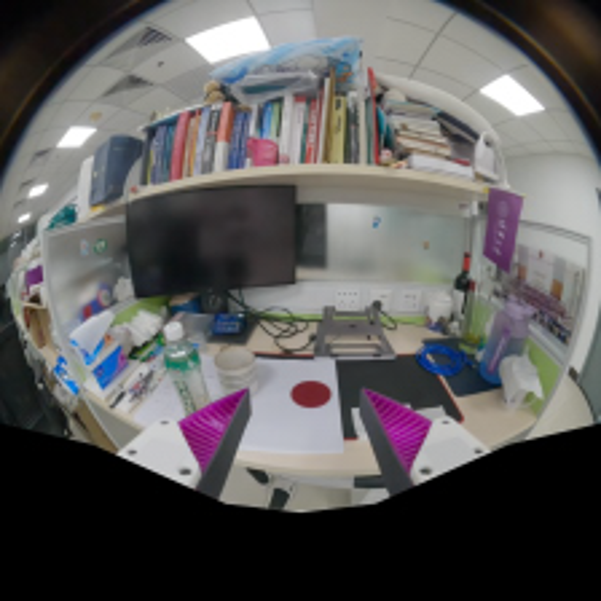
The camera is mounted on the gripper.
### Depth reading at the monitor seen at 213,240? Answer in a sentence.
Relative to the camera, the monitor seen at 213,240 sits at a depth of 65.9cm.

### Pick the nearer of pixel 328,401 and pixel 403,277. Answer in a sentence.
From the camera's viewpoint, the closer of pixel 328,401 and pixel 403,277 is pixel 328,401.

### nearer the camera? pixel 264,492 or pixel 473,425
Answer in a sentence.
Checking pixel 264,492 against pixel 473,425, the one with less depth is pixel 473,425.

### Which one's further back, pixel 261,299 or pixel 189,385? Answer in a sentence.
Between pixel 189,385 and pixel 261,299, the one that lies farther from the camera is pixel 261,299.

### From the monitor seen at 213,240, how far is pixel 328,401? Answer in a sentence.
Going straight from the monitor seen at 213,240 to pixel 328,401 covers 54.6cm.

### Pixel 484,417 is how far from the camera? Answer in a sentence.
From the viewpoint of this photo, pixel 484,417 is 33.6cm away.

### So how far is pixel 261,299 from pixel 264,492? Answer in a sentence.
The actual distance between pixel 261,299 and pixel 264,492 is close to 88.4cm.

